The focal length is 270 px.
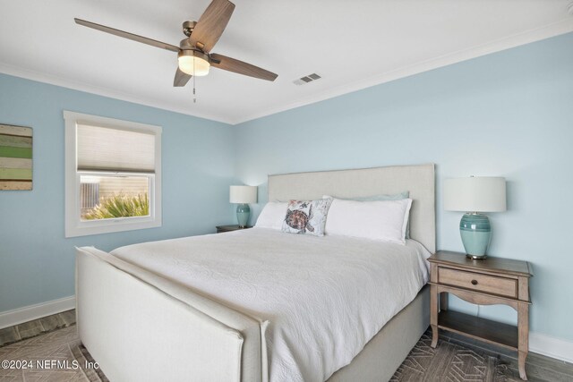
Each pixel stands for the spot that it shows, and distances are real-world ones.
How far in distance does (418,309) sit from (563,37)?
7.73 feet

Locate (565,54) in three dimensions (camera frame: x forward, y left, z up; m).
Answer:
(2.03, -2.11, 1.04)

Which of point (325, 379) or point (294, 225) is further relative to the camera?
point (294, 225)

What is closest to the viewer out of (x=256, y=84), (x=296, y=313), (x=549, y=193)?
(x=296, y=313)

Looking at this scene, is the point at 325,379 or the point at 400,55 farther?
the point at 400,55

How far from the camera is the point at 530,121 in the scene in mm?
2141

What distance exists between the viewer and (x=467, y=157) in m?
2.41

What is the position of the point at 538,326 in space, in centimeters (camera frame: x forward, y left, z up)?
(209, -196, -106)

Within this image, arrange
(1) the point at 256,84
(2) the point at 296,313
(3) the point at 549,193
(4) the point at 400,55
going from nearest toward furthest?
(2) the point at 296,313
(3) the point at 549,193
(4) the point at 400,55
(1) the point at 256,84

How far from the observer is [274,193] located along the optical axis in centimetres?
398

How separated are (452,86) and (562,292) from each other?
6.18 feet

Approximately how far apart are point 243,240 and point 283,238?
38 centimetres

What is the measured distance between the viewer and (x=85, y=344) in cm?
205

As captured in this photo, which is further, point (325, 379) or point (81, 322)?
point (81, 322)

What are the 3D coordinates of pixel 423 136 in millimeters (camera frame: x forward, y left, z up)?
(2670, -1368, 544)

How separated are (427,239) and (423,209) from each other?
0.28 m

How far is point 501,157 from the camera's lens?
2254mm

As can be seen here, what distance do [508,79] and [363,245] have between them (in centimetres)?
184

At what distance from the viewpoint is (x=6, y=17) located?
188 cm

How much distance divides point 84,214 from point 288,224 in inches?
95.3

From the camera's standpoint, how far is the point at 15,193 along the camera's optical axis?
8.75 ft

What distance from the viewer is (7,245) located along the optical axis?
2.63 meters

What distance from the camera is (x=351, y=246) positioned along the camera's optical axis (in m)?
2.18
